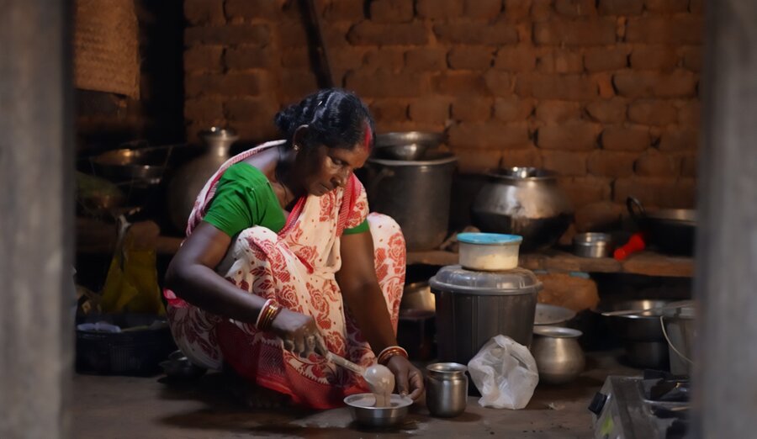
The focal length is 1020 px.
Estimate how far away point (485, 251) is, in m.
4.02
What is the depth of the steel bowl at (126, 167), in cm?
498.4
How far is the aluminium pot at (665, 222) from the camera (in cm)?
498.4
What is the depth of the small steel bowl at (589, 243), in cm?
497.7
